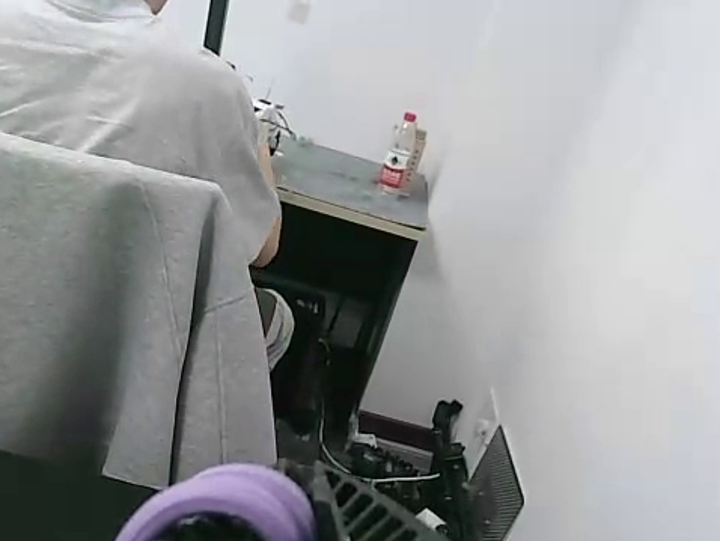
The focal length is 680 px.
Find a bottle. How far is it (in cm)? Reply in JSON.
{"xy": [404, 143], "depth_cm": 176.7}
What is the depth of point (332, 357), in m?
2.09
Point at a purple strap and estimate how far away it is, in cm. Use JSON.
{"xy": [253, 493], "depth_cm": 11.4}
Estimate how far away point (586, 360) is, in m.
1.21
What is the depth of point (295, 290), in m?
1.93
